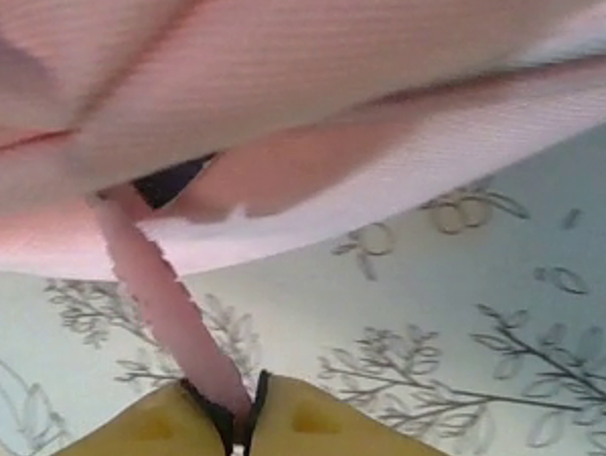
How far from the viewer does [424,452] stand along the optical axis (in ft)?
0.26

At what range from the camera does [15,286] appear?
0.531 ft

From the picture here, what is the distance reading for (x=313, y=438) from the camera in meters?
0.08

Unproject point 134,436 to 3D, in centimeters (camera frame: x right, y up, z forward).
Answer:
(-1.7, -2.0, 7.9)

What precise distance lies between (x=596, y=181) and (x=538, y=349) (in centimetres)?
2.8

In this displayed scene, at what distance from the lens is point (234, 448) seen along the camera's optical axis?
3.23 inches

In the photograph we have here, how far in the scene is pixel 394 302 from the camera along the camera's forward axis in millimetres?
138

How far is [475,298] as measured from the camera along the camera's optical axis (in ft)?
0.44

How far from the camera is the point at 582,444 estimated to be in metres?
0.13

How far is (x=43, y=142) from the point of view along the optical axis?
0.08 metres

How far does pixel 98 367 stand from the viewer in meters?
0.16

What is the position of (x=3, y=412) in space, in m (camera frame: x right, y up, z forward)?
(-0.063, -0.039, 0.167)

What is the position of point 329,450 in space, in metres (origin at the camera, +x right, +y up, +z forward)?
(0.002, -0.021, 0.077)
